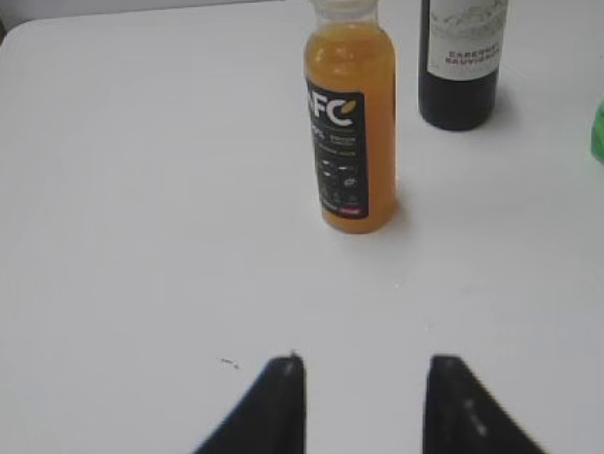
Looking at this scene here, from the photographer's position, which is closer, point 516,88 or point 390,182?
point 390,182

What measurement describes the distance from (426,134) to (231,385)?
0.252 m

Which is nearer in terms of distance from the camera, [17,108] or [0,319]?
[0,319]

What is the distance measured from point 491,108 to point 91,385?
0.345 metres

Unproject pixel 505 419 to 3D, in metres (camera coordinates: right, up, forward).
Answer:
(0.028, -0.026, 0.094)

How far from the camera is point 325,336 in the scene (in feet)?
1.369

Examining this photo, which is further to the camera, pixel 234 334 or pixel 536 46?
pixel 536 46

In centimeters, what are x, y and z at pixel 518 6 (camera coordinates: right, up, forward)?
(20.6, 21.1, 65.4)

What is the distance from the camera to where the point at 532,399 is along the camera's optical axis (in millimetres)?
377

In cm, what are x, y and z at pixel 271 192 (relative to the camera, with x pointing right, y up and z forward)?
(-2.2, 2.5, 50.6)

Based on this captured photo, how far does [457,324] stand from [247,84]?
0.960ft

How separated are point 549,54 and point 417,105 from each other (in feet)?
0.453

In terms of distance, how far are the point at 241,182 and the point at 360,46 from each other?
17.7cm

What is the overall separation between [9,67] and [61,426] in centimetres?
36.9

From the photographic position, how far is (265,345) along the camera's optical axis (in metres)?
0.416

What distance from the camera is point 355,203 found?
44.6cm

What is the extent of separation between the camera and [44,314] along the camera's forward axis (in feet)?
1.460

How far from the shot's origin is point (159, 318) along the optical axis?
43.6 centimetres

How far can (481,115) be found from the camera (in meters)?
0.526

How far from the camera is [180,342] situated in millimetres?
423

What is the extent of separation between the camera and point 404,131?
541mm
